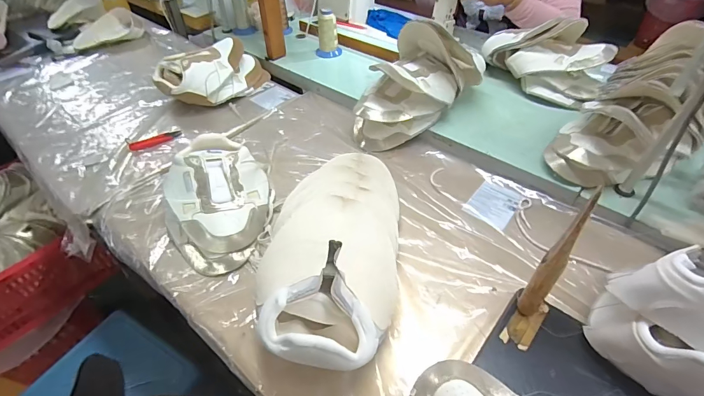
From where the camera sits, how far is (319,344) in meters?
0.39

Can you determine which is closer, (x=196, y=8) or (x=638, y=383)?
(x=638, y=383)

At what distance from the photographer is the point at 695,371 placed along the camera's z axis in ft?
1.16

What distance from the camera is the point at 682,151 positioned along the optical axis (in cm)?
60.1

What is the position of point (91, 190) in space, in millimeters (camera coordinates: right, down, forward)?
(-476, -13, 677)

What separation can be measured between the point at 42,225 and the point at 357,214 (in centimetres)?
84.2

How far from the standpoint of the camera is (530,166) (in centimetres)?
65.4

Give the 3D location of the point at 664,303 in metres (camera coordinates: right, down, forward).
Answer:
(0.312, 0.105, 0.370)

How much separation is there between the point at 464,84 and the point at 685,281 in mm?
551

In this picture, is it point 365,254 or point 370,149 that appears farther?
point 370,149

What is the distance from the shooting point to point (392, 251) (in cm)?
49.2

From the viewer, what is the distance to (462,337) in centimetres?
47.5

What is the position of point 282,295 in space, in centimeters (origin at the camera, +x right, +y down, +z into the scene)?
(-7.7, 10.8, 41.1)

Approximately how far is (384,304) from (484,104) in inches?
23.07

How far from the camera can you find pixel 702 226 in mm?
539

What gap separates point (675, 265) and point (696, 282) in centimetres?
2.2

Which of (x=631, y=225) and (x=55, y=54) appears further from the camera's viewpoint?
(x=55, y=54)

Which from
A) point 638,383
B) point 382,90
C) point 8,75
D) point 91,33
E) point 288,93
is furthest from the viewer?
point 91,33

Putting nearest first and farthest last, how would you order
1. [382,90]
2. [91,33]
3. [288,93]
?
[382,90], [288,93], [91,33]

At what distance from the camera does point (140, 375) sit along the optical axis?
722 millimetres

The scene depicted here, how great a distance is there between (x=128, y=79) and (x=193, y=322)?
761 millimetres

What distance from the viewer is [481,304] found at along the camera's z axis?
0.51 m

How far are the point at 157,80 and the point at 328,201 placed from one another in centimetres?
53.8
